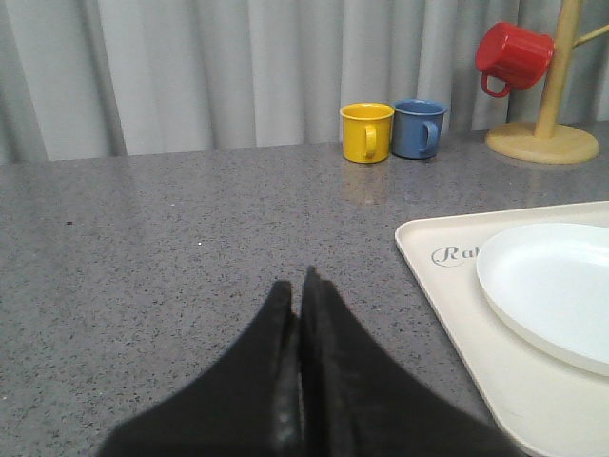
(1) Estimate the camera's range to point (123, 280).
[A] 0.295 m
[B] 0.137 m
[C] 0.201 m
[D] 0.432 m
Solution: D
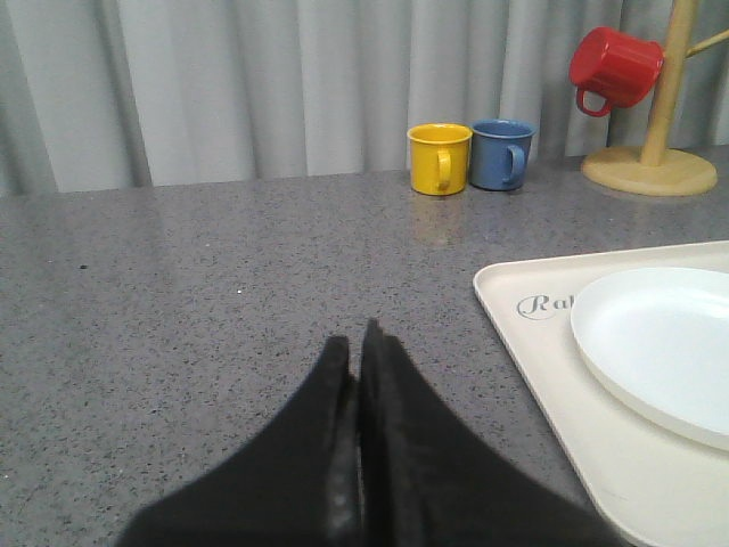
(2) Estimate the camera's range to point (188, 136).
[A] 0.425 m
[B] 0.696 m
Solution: B
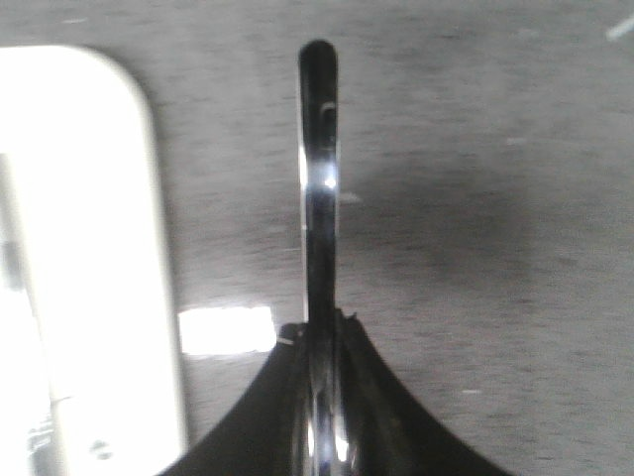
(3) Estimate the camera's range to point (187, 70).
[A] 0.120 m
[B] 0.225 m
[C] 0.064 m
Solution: B
